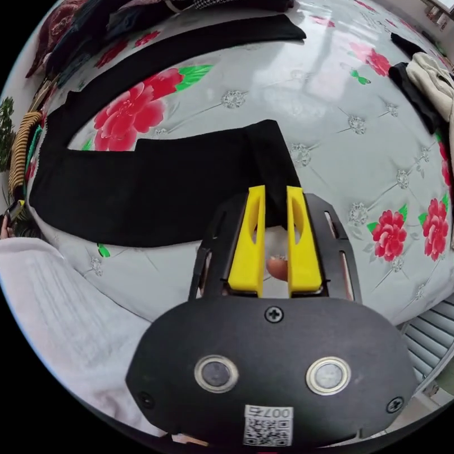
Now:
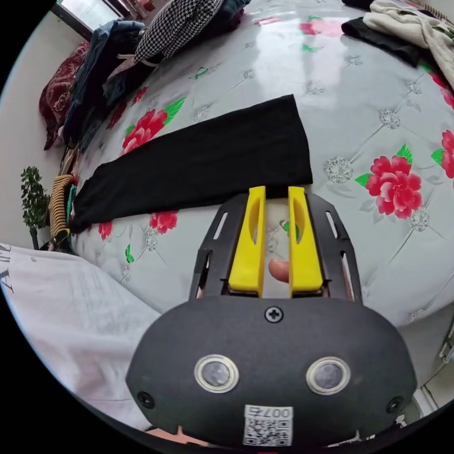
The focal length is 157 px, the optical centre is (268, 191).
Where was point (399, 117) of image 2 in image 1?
[408, 179]
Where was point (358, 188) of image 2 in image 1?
[366, 233]
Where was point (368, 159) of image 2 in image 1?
[379, 211]
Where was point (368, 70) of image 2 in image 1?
[399, 124]
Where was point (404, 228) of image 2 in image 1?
[387, 268]
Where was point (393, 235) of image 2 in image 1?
[378, 272]
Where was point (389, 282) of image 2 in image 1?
[367, 305]
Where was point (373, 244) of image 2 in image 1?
[365, 278]
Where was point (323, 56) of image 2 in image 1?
[368, 92]
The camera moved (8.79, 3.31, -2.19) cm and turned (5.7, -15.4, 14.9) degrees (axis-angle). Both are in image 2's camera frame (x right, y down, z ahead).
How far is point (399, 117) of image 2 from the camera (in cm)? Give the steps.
In image 1: (408, 179)
Lens distortion: too large to triangulate
Depth ≈ 16.1 cm
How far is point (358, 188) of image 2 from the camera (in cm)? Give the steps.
In image 1: (366, 233)
Lens distortion: too large to triangulate
Depth ≈ 15.8 cm
